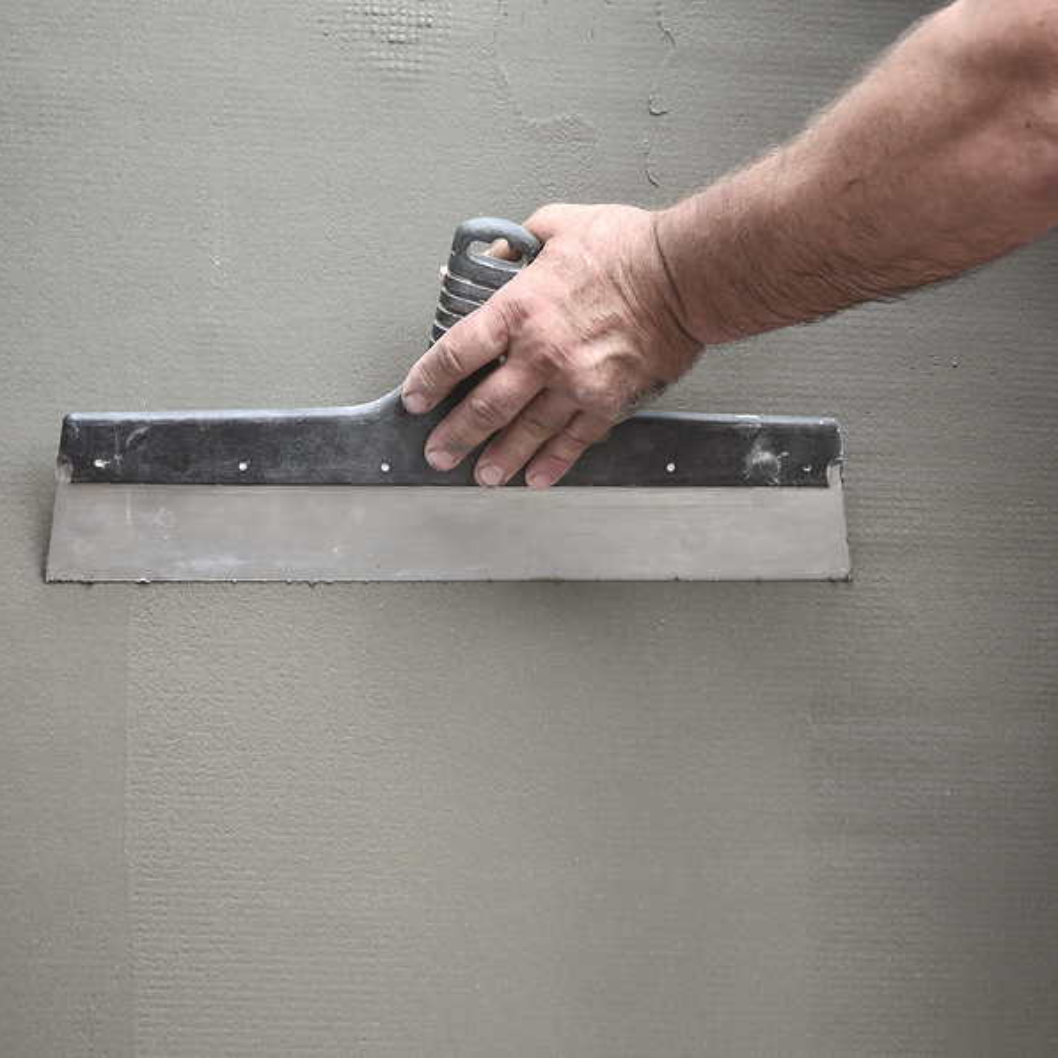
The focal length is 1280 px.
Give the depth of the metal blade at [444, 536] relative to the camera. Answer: Its depth is about 64 centimetres.
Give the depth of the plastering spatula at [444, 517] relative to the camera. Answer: Its depth is about 64 centimetres.
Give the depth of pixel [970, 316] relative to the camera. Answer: Its depth is about 69 centimetres.
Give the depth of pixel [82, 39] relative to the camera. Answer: Its depth is about 66 centimetres.
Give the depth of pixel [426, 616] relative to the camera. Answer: Its depth is about 66 centimetres.
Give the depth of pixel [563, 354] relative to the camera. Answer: Its depth is about 56 centimetres.
